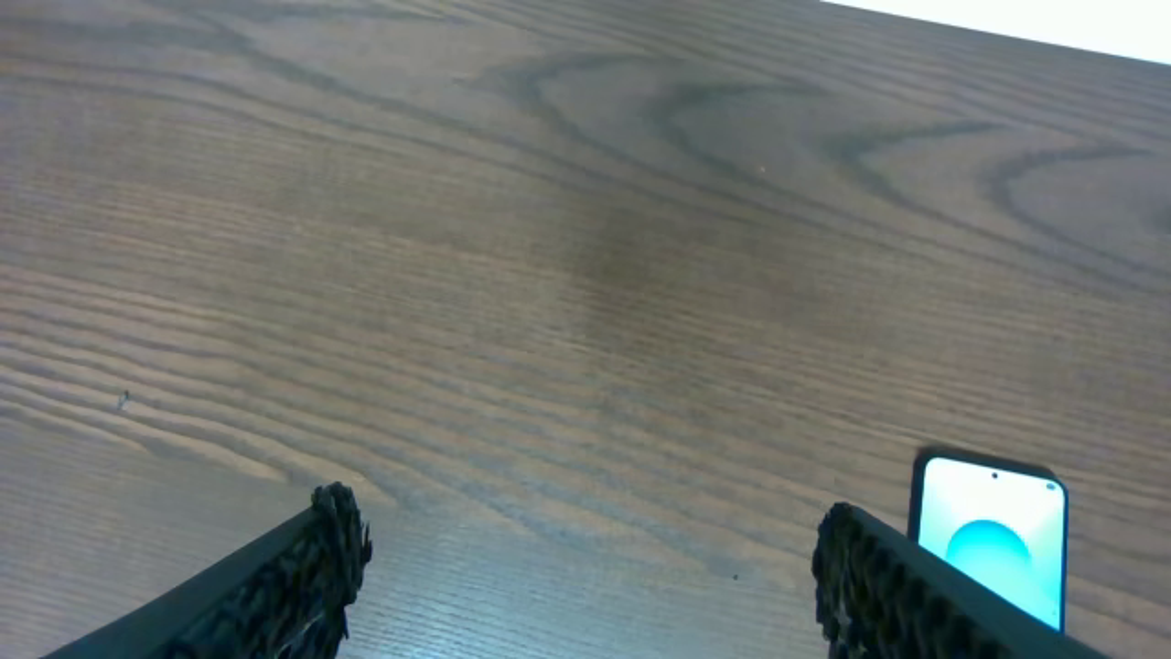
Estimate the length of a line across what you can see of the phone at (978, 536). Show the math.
Actual size ≈ 7.8 cm
Edges: (908, 529), (1066, 546)
Apparent size = √((1066 - 908)² + (546 - 529)²) = 159 px
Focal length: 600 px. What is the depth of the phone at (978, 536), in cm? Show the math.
Distance from the camera = focal length × actual size / apparent size = 600 × 7.8 / 159 = 29.4 cm
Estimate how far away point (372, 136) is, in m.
0.350
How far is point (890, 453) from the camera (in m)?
0.313
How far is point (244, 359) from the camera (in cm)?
32.0
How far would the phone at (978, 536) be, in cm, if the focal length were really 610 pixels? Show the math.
Distance from the camera = focal length × actual size / apparent size = 610 × 7.8 / 159 = 29.9 cm
